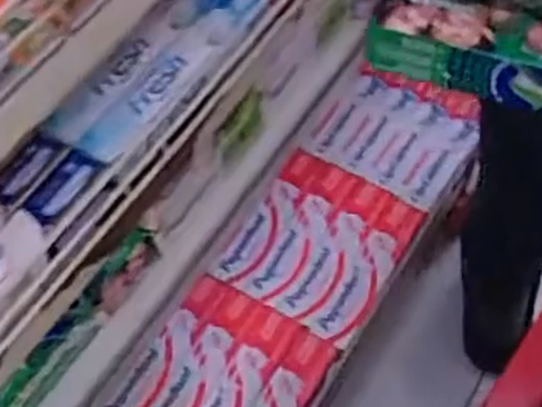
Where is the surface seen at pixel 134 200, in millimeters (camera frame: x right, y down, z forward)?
(-90, -2, 540)

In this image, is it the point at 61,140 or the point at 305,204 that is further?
the point at 305,204

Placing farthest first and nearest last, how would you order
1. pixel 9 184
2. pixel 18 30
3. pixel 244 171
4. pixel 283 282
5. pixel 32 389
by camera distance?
1. pixel 283 282
2. pixel 244 171
3. pixel 32 389
4. pixel 9 184
5. pixel 18 30

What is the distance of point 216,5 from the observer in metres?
0.571

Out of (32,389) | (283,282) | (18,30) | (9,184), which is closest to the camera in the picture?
(18,30)

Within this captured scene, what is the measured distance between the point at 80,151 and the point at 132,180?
0.037m

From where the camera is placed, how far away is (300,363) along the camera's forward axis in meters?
0.872

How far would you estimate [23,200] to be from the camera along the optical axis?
498mm

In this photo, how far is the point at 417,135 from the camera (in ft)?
3.288

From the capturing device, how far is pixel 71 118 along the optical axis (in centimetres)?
52.4

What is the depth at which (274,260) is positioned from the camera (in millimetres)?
935

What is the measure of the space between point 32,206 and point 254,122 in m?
0.258

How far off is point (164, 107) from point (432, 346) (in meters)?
0.662

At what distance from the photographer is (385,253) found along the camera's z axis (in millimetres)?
937

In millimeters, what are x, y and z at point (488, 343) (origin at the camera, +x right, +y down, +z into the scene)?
(297, 191, 1076)

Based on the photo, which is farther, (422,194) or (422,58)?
(422,194)

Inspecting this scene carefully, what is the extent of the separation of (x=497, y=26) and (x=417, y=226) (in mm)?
467

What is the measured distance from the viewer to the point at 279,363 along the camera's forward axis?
34.46 inches

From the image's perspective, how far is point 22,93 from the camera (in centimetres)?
40.2

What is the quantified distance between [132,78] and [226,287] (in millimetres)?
416

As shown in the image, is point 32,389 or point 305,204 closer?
point 32,389

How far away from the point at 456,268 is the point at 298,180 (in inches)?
10.98

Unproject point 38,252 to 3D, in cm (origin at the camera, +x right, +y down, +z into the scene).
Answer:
(-13.6, 2.9, 48.3)
